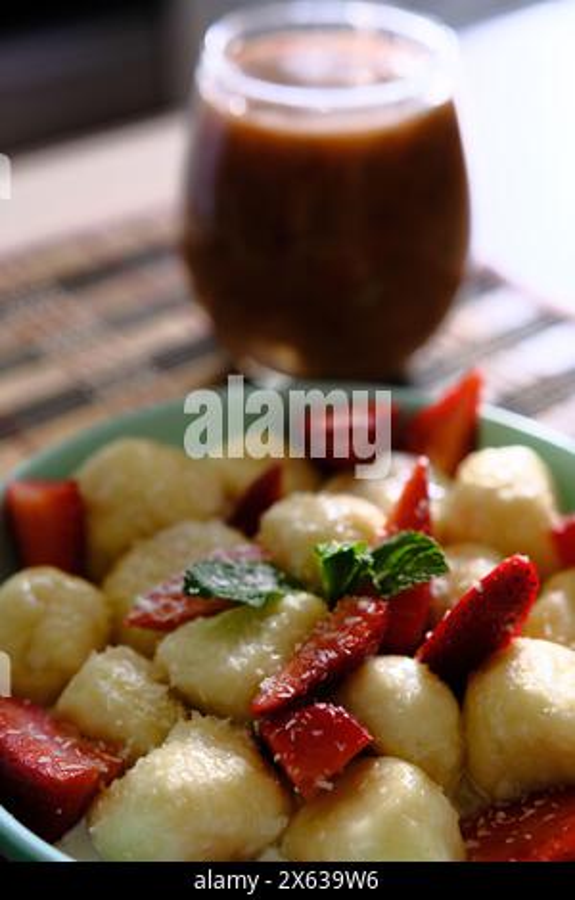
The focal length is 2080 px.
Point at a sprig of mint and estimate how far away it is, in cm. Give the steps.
Position in the image: (334, 571)
Edge pixels: (184, 586), (443, 558)
Size in the image = sqrt((443 - 184)^2 + (586 - 558)^2) = 261 px
True size: about 4.3 cm
Distance = focal length * true size / size in the image = 2080 * 4.3 / 261 = 34.3 cm
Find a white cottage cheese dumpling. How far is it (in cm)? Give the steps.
Position in the image: (192, 801)
Edge pixels: (91, 830), (275, 778)
Size in the image = sqrt((275 - 91)^2 + (830 - 778)^2) = 191 px
True size: about 2.9 cm
Distance = focal length * true size / size in the image = 2080 * 2.9 / 191 = 31.6 cm
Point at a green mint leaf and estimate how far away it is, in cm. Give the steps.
Position in the image: (236, 581)
Edge pixels: (184, 577), (294, 585)
Size in the image = sqrt((294 - 184)^2 + (585 - 577)^2) = 110 px
True size: about 1.8 cm
Distance = focal length * true size / size in the image = 2080 * 1.8 / 110 = 34.0 cm
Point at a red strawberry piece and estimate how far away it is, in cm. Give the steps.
Position in the image: (181, 604)
Edge pixels: (129, 627), (263, 552)
Size in the image = sqrt((263 - 129)^2 + (627 - 552)^2) = 154 px
True size: about 2.6 cm
Distance = focal length * true size / size in the image = 2080 * 2.6 / 154 = 35.1 cm
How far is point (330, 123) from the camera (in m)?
0.425
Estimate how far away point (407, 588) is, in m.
0.346
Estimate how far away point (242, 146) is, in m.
0.432
